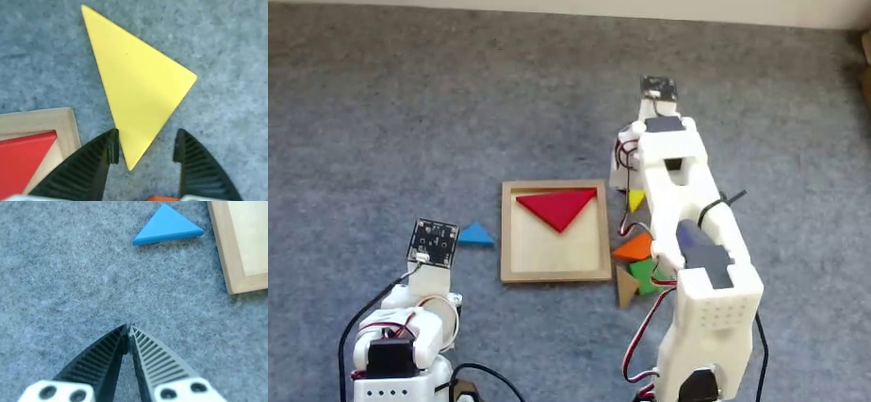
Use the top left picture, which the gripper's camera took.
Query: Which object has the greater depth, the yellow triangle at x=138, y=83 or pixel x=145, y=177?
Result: Pixel x=145, y=177, it's more distant.
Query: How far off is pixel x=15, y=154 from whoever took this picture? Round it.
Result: Somewhere near 13 cm.
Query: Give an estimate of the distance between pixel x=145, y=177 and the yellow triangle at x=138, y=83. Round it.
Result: My estimate is 6 cm.
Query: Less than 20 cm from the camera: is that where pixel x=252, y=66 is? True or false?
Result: true
